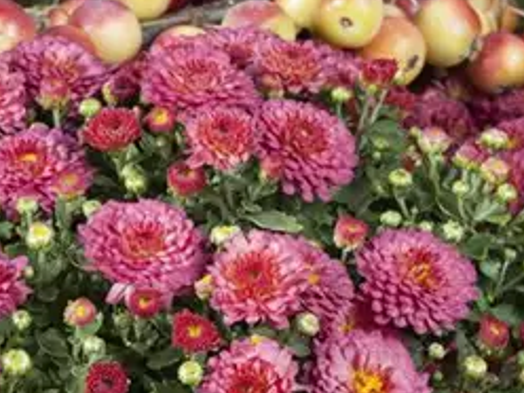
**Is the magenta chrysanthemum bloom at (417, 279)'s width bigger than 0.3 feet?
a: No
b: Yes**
a

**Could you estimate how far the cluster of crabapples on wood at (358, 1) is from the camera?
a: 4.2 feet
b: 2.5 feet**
a

